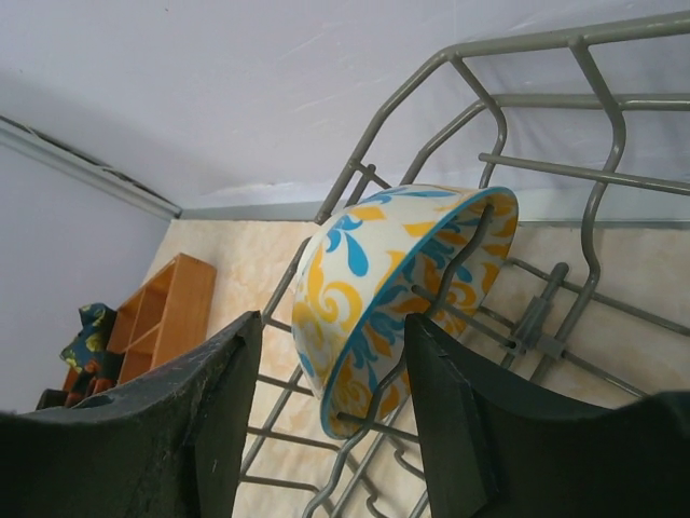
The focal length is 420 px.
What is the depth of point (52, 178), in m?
0.679
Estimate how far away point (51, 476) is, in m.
0.044
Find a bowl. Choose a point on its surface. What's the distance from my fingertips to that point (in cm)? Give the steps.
Where the fingertips would meet: at (334, 320), depth ≈ 14.9 cm
Bowl: at (394, 242), depth ≈ 13.0 cm
Forward = object depth - fingertip depth = 13.0 - 14.9 = -1.9 cm
Right of the fingertips ≈ 1.9 cm
Down from the fingertips ≈ -2.6 cm
Distance = sqrt(forward^2 + right^2 + down^2) = sqrt((-1.9)^2 + 1.9^2 + (-2.6)^2) = 3.7 cm
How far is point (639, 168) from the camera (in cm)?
19.4
